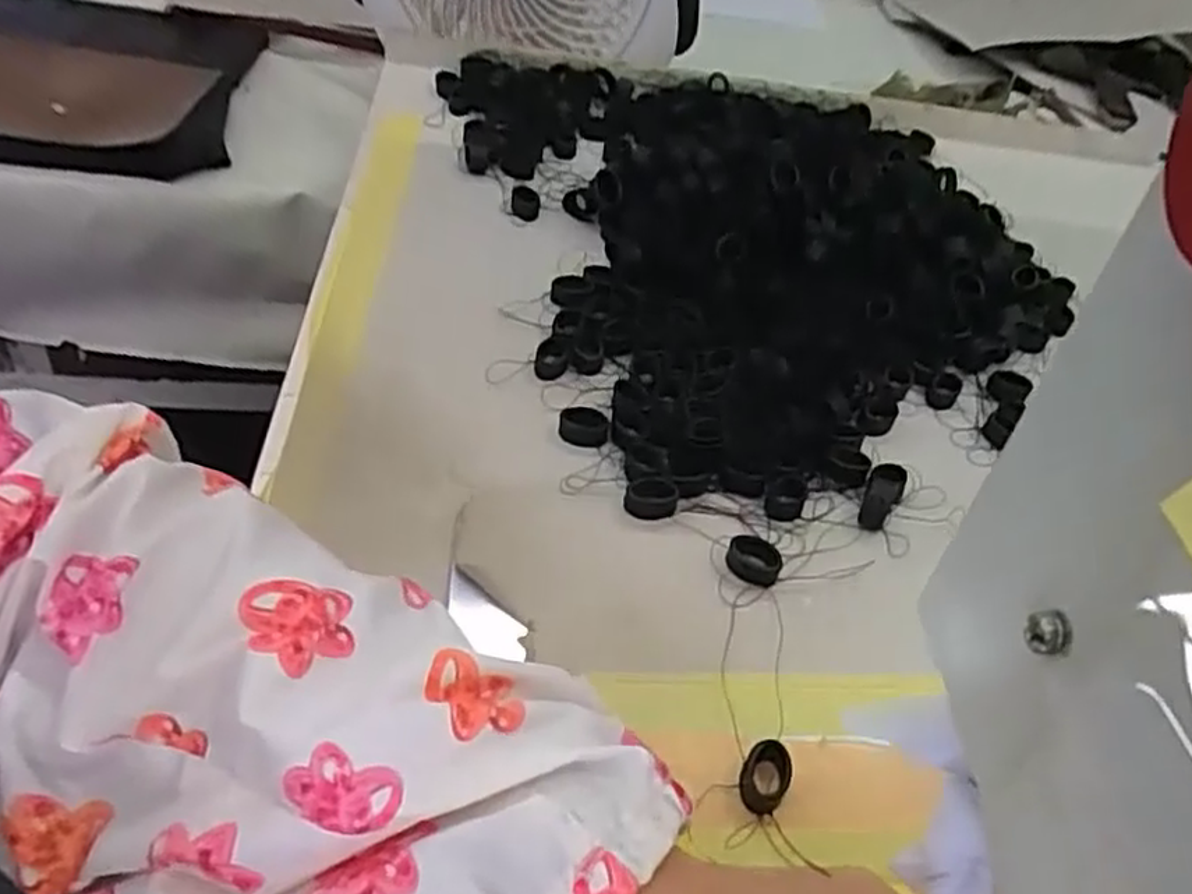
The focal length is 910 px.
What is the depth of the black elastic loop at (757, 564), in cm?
34.3
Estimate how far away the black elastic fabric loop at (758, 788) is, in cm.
28.2
